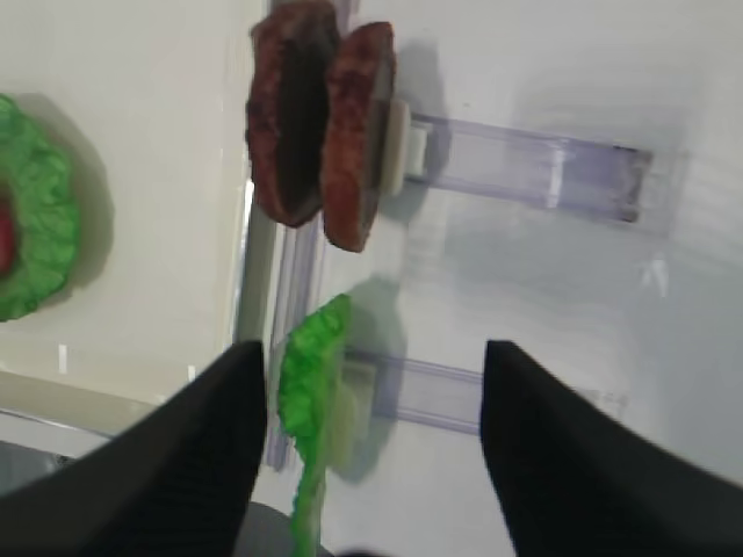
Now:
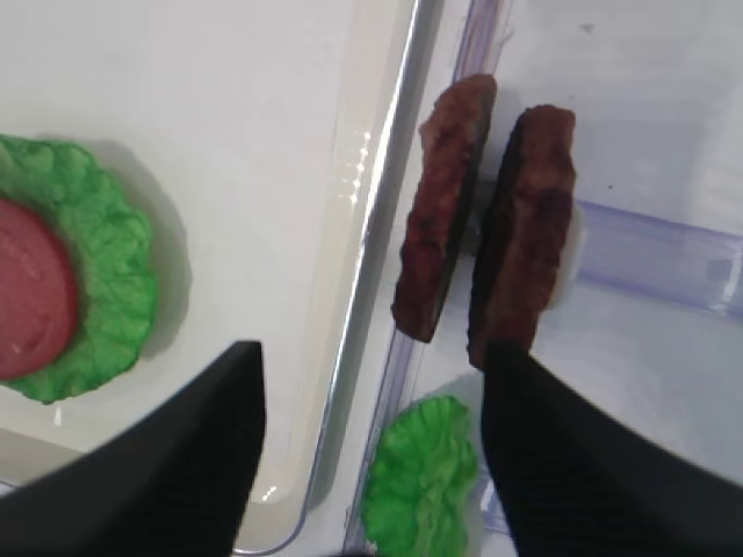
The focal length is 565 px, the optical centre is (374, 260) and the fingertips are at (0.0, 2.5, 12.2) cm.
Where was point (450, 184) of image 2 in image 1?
[270, 72]
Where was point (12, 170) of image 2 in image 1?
out of view
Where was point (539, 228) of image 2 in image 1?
[343, 102]
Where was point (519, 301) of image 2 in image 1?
[339, 166]
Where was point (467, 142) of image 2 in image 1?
[282, 37]
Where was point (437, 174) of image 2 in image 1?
[260, 66]
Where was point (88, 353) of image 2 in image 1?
[25, 278]
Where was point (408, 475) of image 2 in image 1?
[315, 372]
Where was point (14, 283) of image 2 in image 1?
out of view
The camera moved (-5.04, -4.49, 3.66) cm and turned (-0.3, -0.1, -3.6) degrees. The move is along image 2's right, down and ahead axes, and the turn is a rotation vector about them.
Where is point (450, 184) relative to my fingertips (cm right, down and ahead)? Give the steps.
In image 1: (270, 72)
Lens distortion: small
Without the rotation = (270, 72) rotated by (0.3, 0.1, 3.6) degrees = (283, 63)
Shift in x = 283 − 450 = -167 px
Pixels from centre = 283 − 374 = -91 px
Depth = (focal length × move right − pixels from centre × move ahead) / shift = (565 × (-5.04) − (-91) × 3.66) / (-167) = (-2847.6 − (-333.06)) / (-167) = -2514.54 / (-167) = 15.1 cm
Right of the camera = (x − centre x) × depth / focal length = (450 − 374) × 15.1 / 565 = 2.0 cm
Down from the camera = (y − centre y) × depth / focal length = (184 − 260) × 15.1 / 565 = -2.0 cm
From the fingertips = (right, down, depth) − fingertips = (2.0, -2.0, 15.1) − (0.0, 2.5, 12.2) = (2.0, -4.5, 2.9) cm
Would closing now pinch that exact spot? no
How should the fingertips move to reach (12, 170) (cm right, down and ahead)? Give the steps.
In image 1: out of view, so can't triangulate
Depth ≈ 24.6 cm
Right of the camera ≈ -15.6 cm
Down from the camera ≈ -3.9 cm
From the fingertips = (right, down, depth) − fingertips = (-15.6, -3.9, 24.6) − (0.0, 2.5, 12.2) = (-15.6, -6.4, 12.4) cm
Would closing now pinch that exact spot? no
